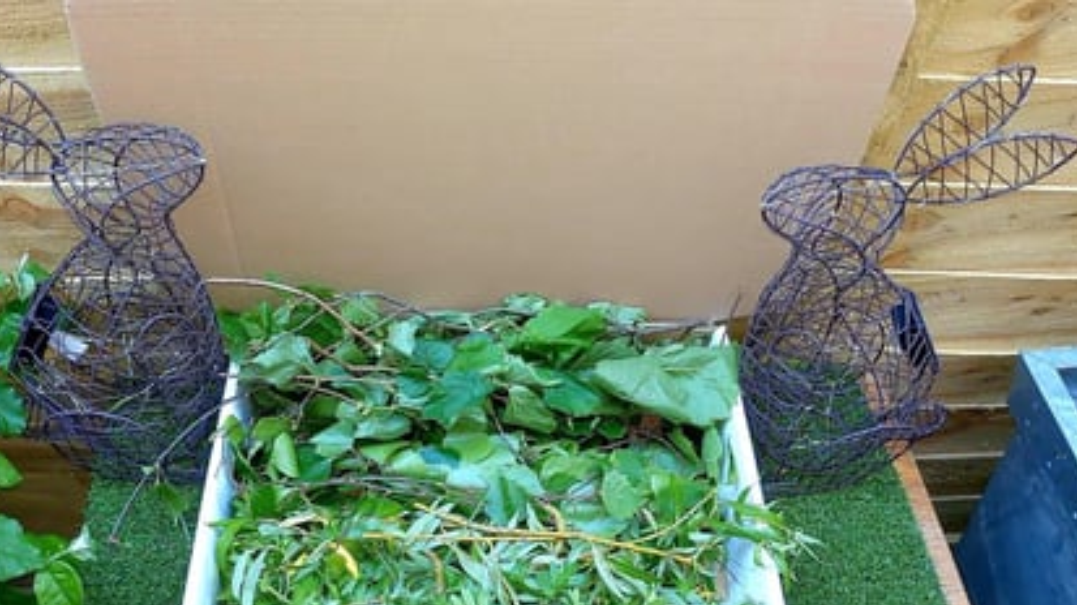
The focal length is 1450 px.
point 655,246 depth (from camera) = 121.8 cm.
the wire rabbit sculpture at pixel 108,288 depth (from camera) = 112.3 cm.
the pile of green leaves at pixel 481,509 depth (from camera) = 110.7 cm.
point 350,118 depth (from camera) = 111.8 cm.
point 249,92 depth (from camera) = 110.1 cm.
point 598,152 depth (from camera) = 114.8 cm.
